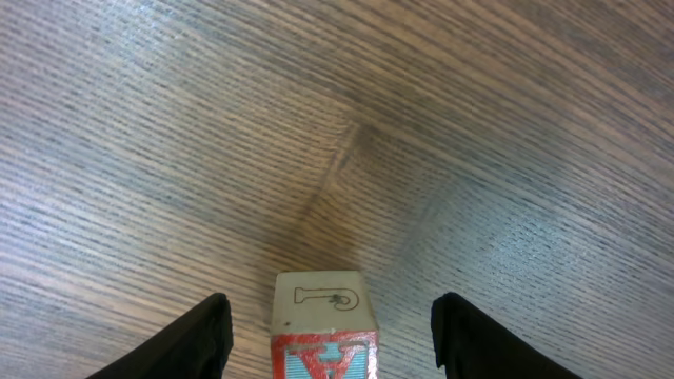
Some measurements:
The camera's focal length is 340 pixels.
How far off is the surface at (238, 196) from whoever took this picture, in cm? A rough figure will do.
about 11 centimeters
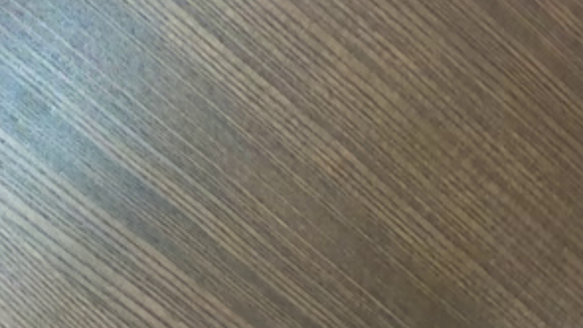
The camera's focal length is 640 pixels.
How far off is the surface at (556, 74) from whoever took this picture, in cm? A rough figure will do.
about 24 centimeters
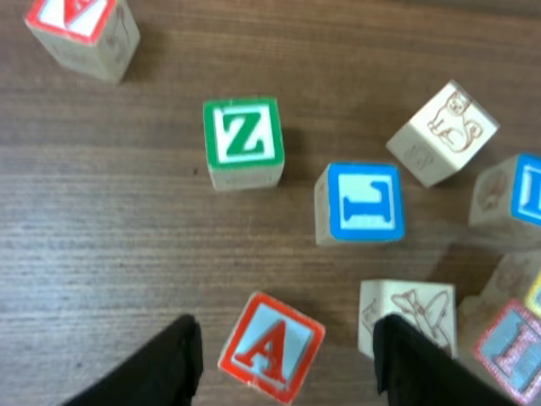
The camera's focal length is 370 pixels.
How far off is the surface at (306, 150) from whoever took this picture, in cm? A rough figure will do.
about 18 centimeters
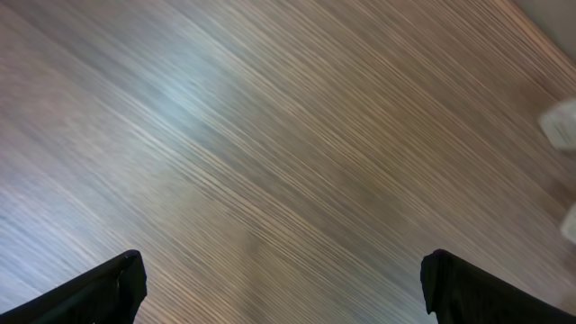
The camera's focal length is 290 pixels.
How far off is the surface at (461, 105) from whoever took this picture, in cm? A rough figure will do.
about 24 centimeters
